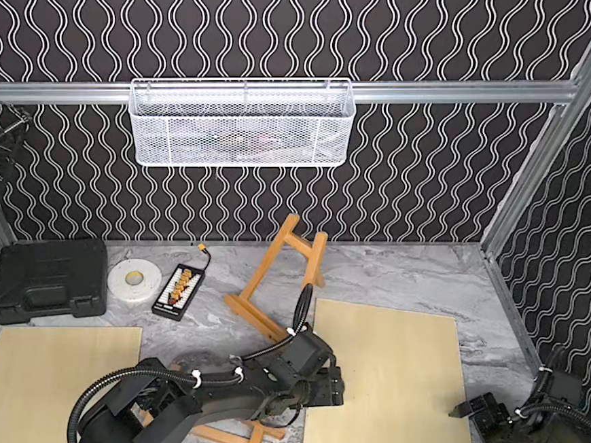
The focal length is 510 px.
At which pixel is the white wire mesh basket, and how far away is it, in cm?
(257, 117), 61.1 cm
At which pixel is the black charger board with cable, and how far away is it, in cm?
(172, 302), 110.0 cm
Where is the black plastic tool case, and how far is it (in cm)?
(34, 280), 108.2 cm
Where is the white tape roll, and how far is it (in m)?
(134, 282), 1.152 m
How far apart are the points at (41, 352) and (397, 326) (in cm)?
75.5
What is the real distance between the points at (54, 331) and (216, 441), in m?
0.423
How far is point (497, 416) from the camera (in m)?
0.816
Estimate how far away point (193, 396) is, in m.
0.581
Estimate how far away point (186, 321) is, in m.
1.094
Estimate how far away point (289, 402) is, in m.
0.756
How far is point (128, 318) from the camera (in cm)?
109.6
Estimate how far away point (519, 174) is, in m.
1.109
